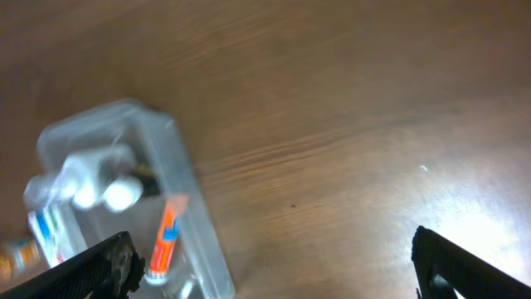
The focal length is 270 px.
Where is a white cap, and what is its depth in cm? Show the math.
Position in the image: (122, 193)
Edges: (115, 179), (130, 206)
Size in the image = √((130 − 115)² + (206 − 179)²) = 31 px
Physical size ≈ 3.4 cm
Distance = focal length × physical size / size in the image = 270 × 3.4 / 31 = 29.6 cm
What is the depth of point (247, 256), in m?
0.399
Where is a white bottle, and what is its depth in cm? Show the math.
Position in the image: (93, 166)
Edges: (67, 158), (96, 204)
Size in the image = √((96 − 67)² + (204 − 158)²) = 54 px
Physical size ≈ 6.1 cm
Distance = focal length × physical size / size in the image = 270 × 6.1 / 54 = 30.5 cm
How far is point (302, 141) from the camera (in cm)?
36.9
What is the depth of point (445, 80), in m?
0.340
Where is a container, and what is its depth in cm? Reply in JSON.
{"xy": [120, 123], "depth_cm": 30.4}
